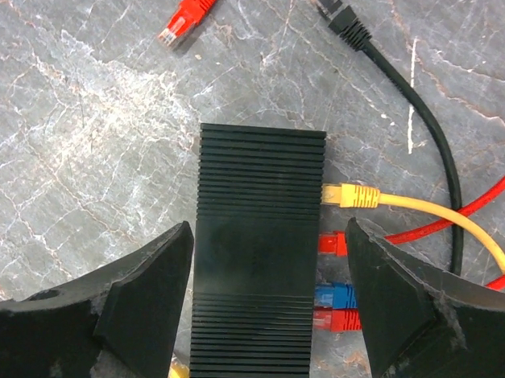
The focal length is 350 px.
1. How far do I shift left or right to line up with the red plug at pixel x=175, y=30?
0.053 meters to the left.
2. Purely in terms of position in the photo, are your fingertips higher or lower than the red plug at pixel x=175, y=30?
Lower.
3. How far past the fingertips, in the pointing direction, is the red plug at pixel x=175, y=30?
0.111 meters.
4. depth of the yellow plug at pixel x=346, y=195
0.193 meters.
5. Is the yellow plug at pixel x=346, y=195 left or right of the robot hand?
Right.
